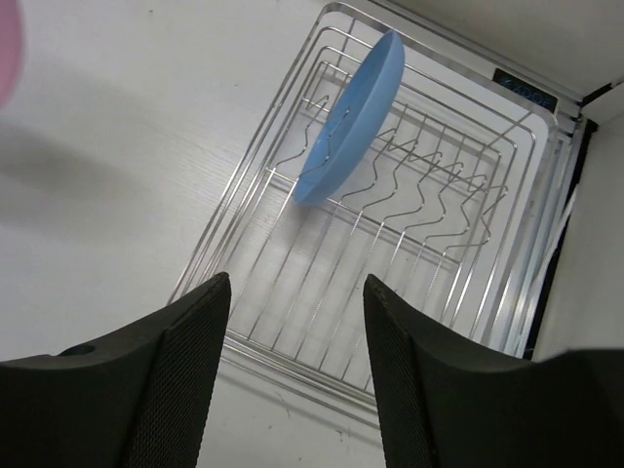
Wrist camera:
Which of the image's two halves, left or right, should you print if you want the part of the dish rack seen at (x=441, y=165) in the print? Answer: right
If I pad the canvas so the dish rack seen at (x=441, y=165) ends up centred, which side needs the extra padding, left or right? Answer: right
